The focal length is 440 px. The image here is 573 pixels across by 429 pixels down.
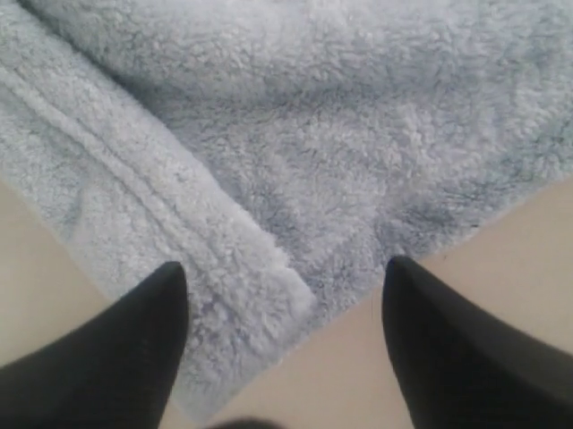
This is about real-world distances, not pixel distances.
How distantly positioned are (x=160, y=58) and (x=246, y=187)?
0.049m

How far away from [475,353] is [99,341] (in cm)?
6.2

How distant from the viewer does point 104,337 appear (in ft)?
0.252

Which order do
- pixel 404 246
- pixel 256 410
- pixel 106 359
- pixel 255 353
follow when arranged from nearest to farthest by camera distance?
pixel 106 359 < pixel 255 353 < pixel 404 246 < pixel 256 410

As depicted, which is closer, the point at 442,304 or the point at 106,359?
the point at 106,359

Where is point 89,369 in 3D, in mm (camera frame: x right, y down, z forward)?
(-29, 26, 65)

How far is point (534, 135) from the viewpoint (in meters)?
0.135

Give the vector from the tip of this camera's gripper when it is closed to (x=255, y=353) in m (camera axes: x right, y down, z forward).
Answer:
(-0.010, 0.013, 0.006)

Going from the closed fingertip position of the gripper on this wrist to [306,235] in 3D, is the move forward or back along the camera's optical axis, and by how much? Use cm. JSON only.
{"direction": "forward", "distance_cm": 2.9}

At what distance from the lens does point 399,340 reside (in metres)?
0.108

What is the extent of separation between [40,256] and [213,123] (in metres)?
0.090

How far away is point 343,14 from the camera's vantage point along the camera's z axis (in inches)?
5.10

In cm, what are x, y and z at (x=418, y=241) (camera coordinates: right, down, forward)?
(4.4, 1.6, 14.6)

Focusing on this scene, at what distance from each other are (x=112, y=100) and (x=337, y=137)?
7.3 centimetres

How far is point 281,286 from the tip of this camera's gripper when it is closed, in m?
0.009

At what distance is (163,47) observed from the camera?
0.134 metres

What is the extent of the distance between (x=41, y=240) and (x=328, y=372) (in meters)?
0.121

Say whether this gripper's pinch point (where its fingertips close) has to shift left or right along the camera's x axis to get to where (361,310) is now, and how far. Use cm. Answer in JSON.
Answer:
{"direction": "right", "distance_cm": 2.5}

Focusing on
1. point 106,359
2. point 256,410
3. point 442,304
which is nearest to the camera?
point 106,359

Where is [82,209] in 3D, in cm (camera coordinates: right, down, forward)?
(-6.9, 0.5, 15.1)

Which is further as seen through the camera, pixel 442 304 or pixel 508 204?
pixel 508 204

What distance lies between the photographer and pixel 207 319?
0.129 metres

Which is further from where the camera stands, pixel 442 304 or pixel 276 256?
pixel 276 256

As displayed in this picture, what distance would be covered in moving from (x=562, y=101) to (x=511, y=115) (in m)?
0.014

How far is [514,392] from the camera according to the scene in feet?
0.193

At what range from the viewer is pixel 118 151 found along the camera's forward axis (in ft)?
0.471

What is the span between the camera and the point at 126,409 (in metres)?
0.076
